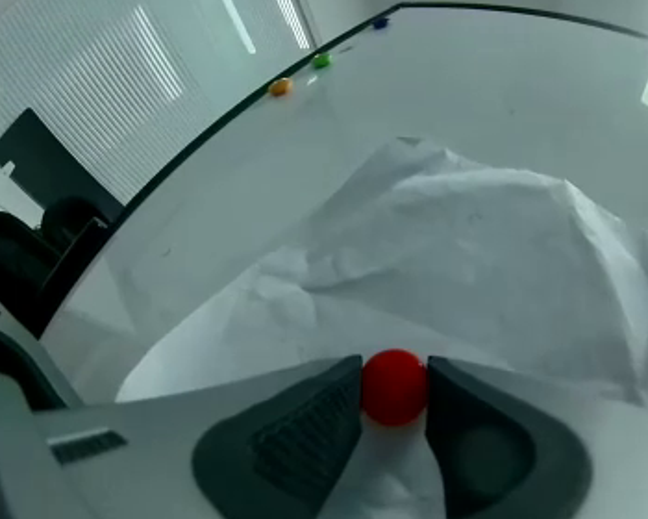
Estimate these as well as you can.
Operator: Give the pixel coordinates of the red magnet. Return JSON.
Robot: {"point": [395, 384]}
